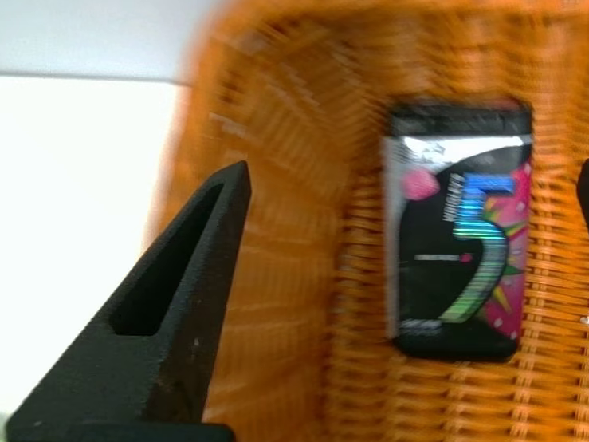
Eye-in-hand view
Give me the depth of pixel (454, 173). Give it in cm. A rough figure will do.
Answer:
16 cm
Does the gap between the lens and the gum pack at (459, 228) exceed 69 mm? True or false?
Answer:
true
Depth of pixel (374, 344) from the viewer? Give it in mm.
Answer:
204 mm
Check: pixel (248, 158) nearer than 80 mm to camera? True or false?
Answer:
false
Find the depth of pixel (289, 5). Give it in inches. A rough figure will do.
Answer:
6 in
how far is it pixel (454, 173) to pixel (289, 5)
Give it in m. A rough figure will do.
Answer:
0.07 m
